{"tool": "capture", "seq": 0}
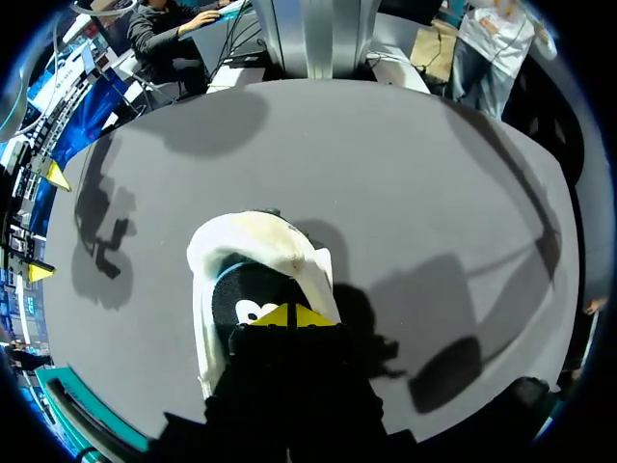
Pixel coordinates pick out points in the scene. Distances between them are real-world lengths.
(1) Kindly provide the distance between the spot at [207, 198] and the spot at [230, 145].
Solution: Looks like 0.072 metres.
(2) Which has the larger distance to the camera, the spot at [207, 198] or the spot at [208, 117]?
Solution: I think the spot at [208, 117].
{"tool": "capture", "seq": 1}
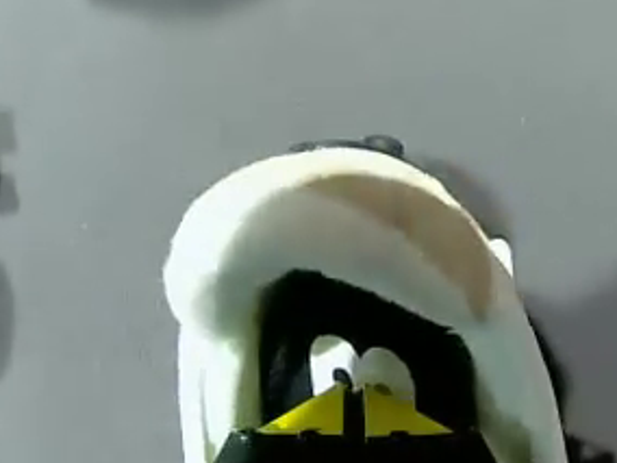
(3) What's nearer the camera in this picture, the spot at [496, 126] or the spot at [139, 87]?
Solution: The spot at [496, 126].
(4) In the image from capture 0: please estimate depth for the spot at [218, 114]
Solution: Maybe 0.243 metres.
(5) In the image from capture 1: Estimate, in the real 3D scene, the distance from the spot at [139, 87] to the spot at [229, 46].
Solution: Around 0.050 metres.
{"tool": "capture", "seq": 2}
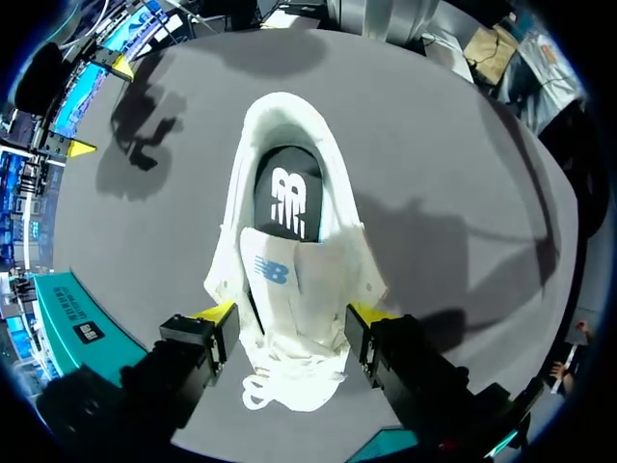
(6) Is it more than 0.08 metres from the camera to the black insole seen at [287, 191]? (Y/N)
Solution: Y.
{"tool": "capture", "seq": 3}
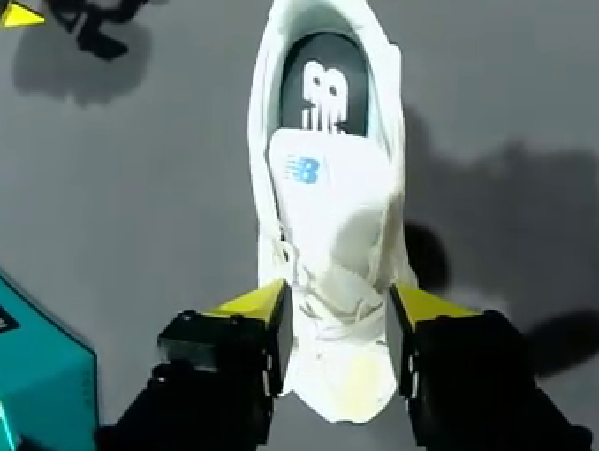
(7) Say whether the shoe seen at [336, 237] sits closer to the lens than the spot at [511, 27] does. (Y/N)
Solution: Y.
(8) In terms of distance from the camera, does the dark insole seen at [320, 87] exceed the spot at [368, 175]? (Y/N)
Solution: Y.
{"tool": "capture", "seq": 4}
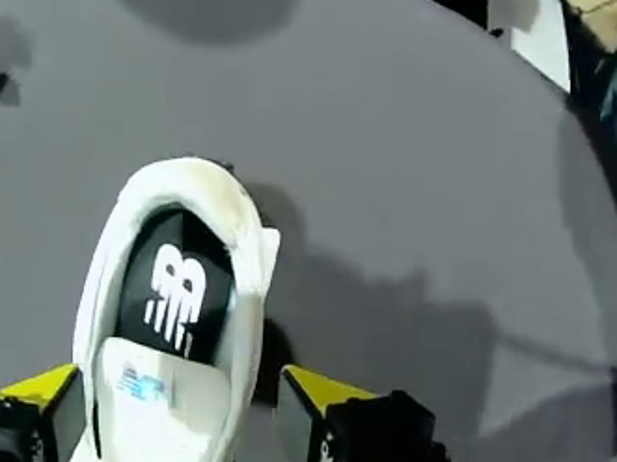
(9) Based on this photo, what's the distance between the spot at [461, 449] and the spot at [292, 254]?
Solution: ~0.208 metres
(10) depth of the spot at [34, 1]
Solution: Around 0.249 metres.
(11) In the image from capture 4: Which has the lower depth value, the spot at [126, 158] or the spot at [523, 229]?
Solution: The spot at [126, 158], I think.
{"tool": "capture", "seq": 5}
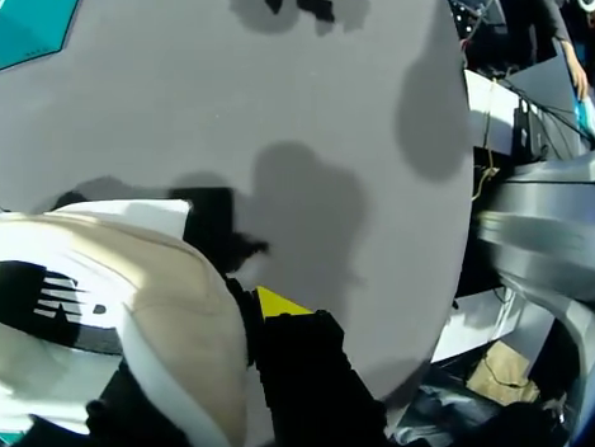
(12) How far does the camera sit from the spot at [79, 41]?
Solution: It's roughly 0.209 metres from the lens.
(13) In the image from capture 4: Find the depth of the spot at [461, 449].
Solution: Maybe 0.261 metres.
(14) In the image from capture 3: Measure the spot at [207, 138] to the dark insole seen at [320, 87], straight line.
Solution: Best guess: 0.113 metres.
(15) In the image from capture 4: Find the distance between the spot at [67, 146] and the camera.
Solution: Depth: 0.239 metres.
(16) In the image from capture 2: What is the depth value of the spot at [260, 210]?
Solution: That's 0.177 metres.
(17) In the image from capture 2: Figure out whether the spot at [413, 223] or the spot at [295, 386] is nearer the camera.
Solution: That's the spot at [295, 386].
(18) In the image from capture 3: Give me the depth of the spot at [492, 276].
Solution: Maybe 0.258 metres.
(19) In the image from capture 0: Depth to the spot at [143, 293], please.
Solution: 0.185 metres or so.
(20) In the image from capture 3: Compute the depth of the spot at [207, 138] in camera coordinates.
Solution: Looks like 0.298 metres.
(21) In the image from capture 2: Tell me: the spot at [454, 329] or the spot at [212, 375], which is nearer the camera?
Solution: It's the spot at [212, 375].
